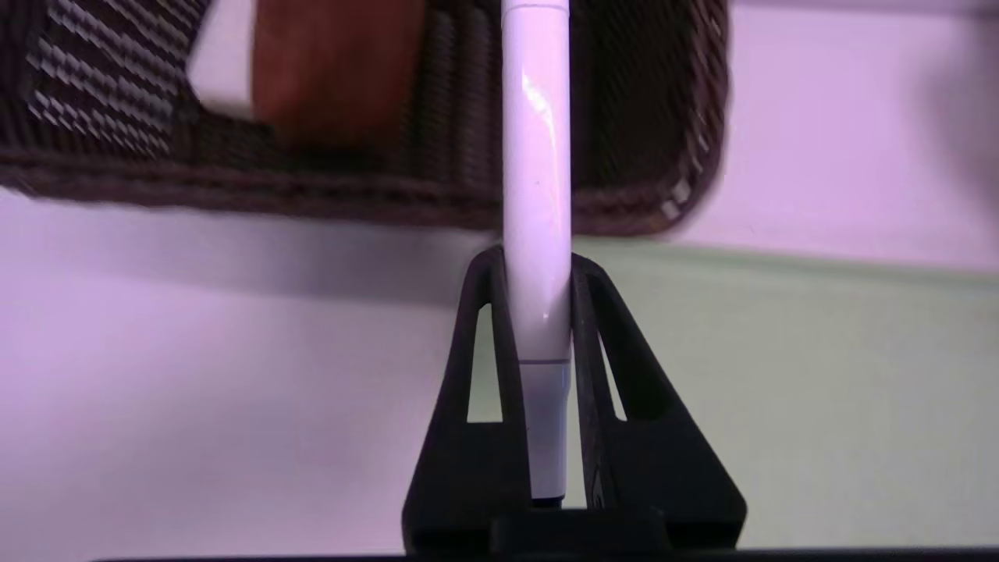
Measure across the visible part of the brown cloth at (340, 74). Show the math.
Physical span ~ 7.1 cm
Endpoints: (253, 74), (414, 74)
Span in the image = 414 - 253 = 161 px
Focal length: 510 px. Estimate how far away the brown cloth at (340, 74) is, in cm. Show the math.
Distance = focal length * physical span / span in the image = 510 * 7.1 / 161 = 22.5 cm
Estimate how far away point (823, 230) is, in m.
0.272
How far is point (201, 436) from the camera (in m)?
0.253
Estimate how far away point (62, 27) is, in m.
0.221
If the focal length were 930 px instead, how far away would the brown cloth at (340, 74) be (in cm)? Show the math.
Distance = focal length * physical span / span in the image = 930 * 7.1 / 161 = 41.0 cm
